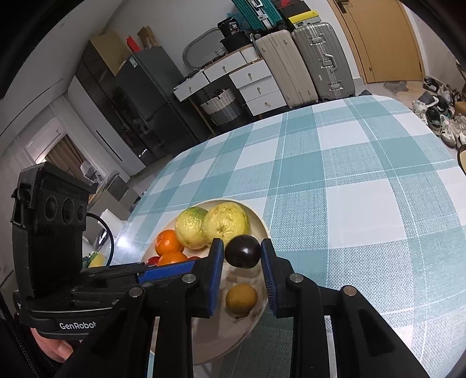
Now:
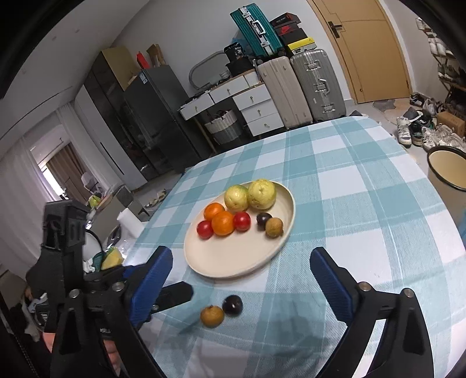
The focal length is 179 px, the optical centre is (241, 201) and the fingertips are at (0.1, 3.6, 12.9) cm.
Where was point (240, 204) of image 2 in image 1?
[194, 243]
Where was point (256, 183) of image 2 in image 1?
[213, 214]
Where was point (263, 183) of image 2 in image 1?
[224, 217]
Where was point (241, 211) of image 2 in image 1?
[199, 248]
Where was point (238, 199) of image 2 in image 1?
[190, 236]
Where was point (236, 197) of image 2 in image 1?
[188, 232]
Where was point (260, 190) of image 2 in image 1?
[218, 228]
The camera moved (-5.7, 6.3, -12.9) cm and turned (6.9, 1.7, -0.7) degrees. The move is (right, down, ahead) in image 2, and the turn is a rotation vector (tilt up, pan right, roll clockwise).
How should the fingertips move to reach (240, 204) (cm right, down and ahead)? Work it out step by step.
Match in image 1: (194, 243)
Lens distortion: small
Without the rotation = (194, 243) rotated by (-6.9, -1.7, 0.7) degrees = (186, 266)
Shift in y = 266 − 204 = 62 px
Pixels from centre = 266 − 201 = 65 px
Depth = (focal length × move down − pixels from centre × move ahead) ÷ shift = (179 × 6.3 − 65 × (-12.9)) ÷ 62 = (1127.7 − (-838.5)) ÷ 62 = 1966.2 ÷ 62 = 31.7 cm
Right of the camera = (x − centre x) × depth ÷ focal length = (240 − 241) × 31.7 ÷ 179 = -0.2 cm
Down from the camera = (y − centre y) × depth ÷ focal length = (204 − 201) × 31.7 ÷ 179 = 0.5 cm
Offset = (right, down, depth) − fingertips = (-0.2, 0.5, 31.7) − (0.1, 3.6, 12.9) = (-0.3, -3.1, 18.8) cm
Between the fingers? no
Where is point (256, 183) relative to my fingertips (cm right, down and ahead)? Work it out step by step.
Match in image 1: (213, 214)
Lens distortion: small
Without the rotation = (213, 214) rotated by (-6.9, -1.7, 0.7) degrees = (207, 236)
Shift in y = 236 − 183 = 53 px
Pixels from centre = 236 − 201 = 35 px
Depth = (focal length × move down − pixels from centre × move ahead) ÷ shift = (179 × 6.3 − 35 × (-12.9)) ÷ 53 = (1127.7 − (-451.5)) ÷ 53 = 1579.2 ÷ 53 = 29.8 cm
Right of the camera = (x − centre x) × depth ÷ focal length = (256 − 241) × 29.8 ÷ 179 = 2.5 cm
Down from the camera = (y − centre y) × depth ÷ focal length = (183 − 201) × 29.8 ÷ 179 = -3.0 cm
Offset = (right, down, depth) − fingertips = (2.5, -3.0, 29.8) − (0.1, 3.6, 12.9) = (2.4, -6.6, 16.9) cm
Between the fingers? no
